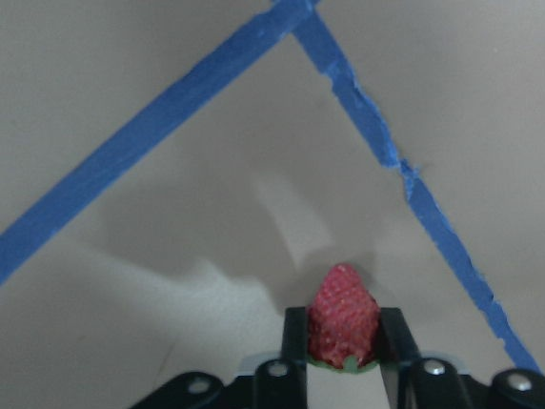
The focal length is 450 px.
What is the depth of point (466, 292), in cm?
19.3
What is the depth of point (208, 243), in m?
0.146
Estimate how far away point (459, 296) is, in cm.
19.2
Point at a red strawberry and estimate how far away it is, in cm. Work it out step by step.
Position in the image: (344, 312)
Edges: (309, 316), (378, 316)
Apparent size = 378 - 309 = 69 px
Physical size ≈ 2.3 cm
Distance from the camera = focal length × physical size / apparent size = 450 × 2.3 / 69 = 15.0 cm
